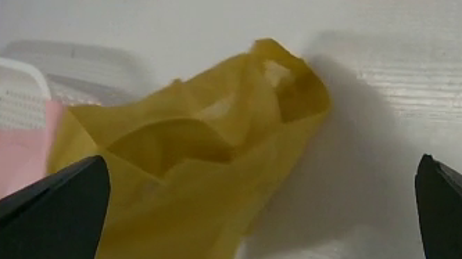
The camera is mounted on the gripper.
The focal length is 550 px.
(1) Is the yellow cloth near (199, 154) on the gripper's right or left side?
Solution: left
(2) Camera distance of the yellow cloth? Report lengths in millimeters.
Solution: 267
